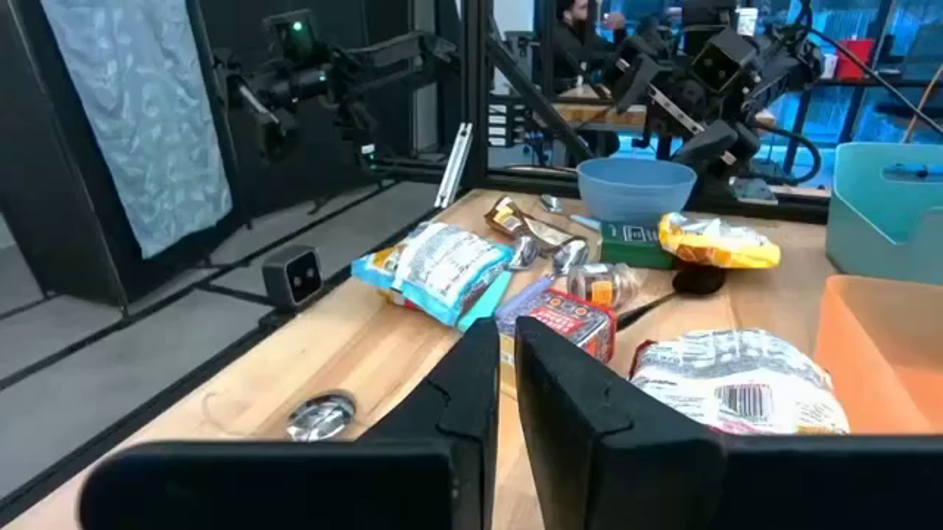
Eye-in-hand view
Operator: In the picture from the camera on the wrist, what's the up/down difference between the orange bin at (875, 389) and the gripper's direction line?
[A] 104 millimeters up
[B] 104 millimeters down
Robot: B
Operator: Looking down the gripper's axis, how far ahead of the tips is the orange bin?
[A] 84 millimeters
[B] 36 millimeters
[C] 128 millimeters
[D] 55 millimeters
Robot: C
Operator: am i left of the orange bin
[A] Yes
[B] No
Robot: A
